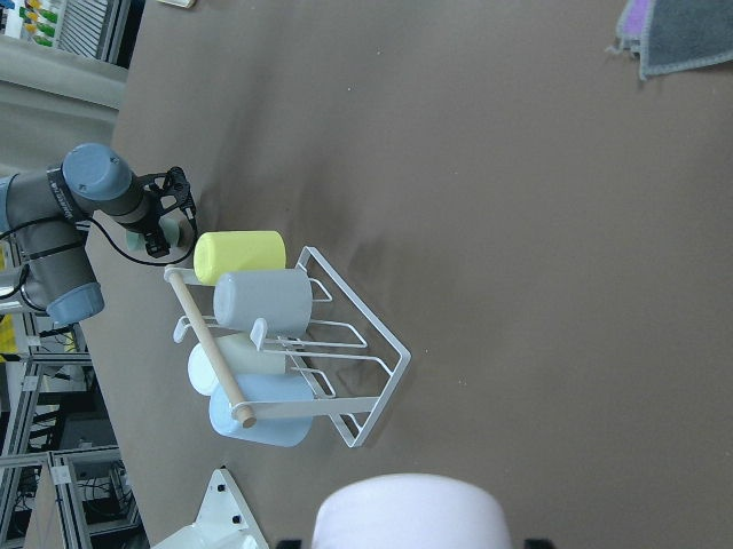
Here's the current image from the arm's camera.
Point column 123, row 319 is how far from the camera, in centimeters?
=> ~125.4 cm
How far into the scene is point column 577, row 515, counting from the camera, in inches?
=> ~15.7 in
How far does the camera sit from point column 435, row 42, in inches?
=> ~22.2 in
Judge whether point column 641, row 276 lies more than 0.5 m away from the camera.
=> no
